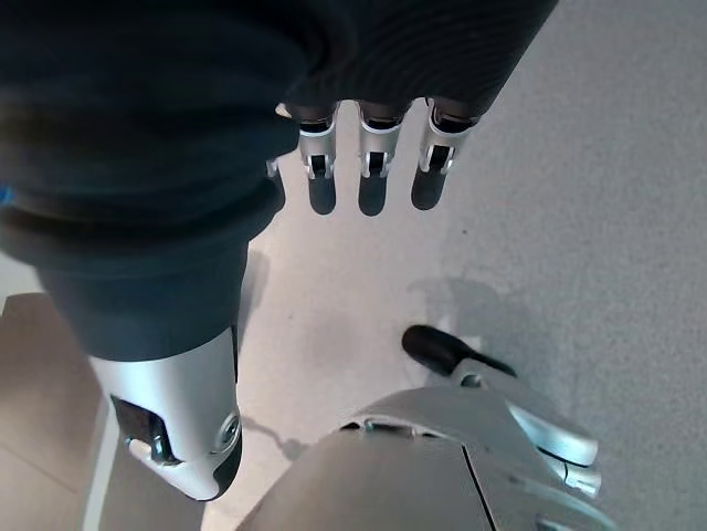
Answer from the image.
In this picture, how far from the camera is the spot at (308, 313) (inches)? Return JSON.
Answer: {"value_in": 28.5}
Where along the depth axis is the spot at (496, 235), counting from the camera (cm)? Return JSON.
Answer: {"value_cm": 62.2}
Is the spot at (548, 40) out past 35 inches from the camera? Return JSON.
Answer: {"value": false}
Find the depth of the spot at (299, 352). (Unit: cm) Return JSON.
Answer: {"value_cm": 71.7}
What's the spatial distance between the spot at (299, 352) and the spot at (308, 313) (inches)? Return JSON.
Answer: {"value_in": 3.2}
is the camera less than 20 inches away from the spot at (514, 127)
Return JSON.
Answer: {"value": false}
